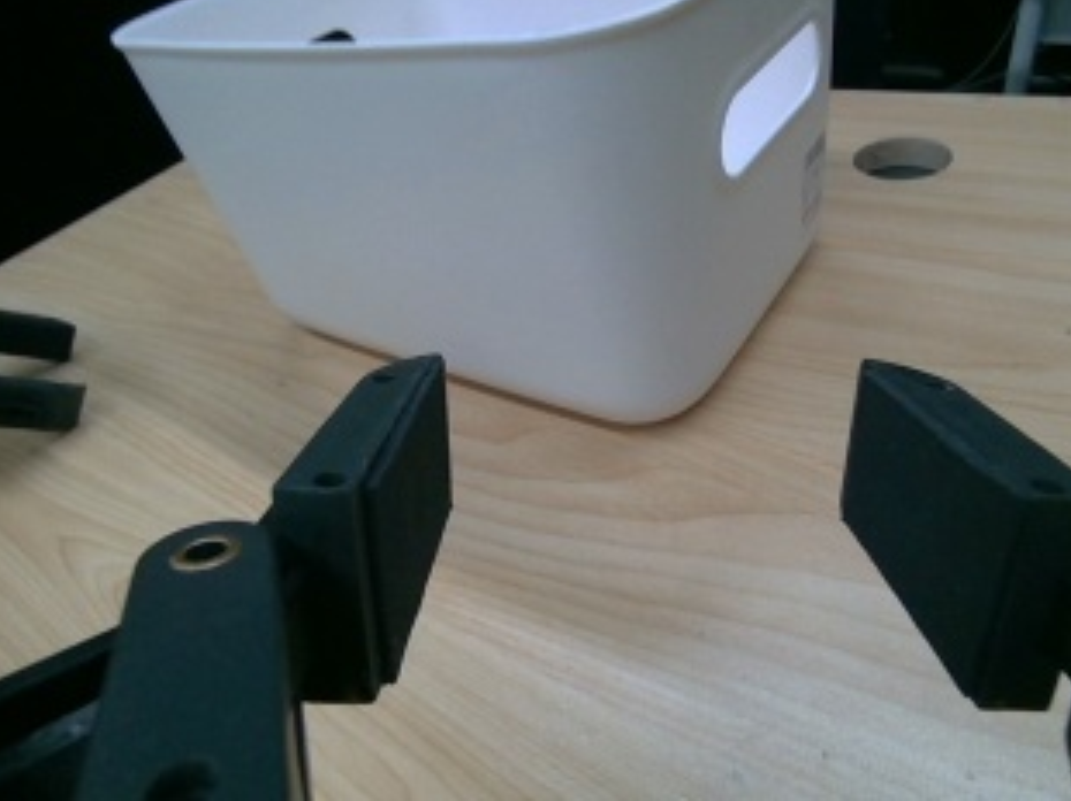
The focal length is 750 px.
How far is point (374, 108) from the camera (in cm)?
22.6
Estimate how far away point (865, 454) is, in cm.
9.7
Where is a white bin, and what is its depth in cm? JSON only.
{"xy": [513, 177], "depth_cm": 21.6}
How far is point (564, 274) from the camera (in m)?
0.234
